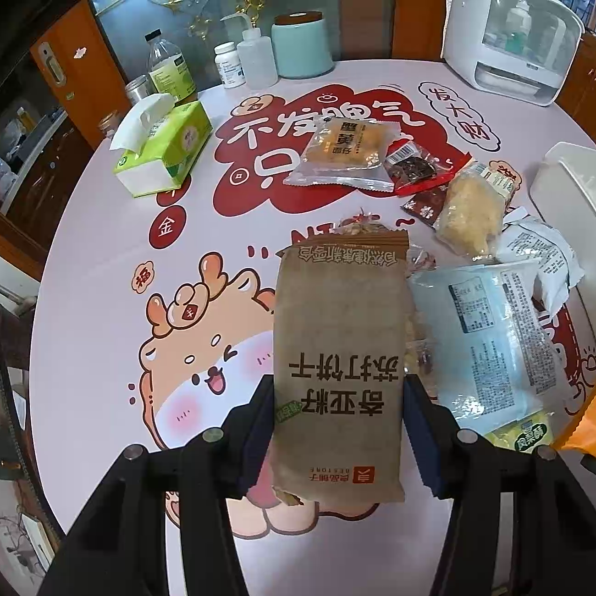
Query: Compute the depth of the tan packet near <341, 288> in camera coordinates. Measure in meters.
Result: 0.121 m, roughly.
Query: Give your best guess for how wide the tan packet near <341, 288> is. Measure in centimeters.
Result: It measures about 5.3 cm.
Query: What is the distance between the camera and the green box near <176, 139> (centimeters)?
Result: The green box near <176, 139> sits about 26.1 cm away.
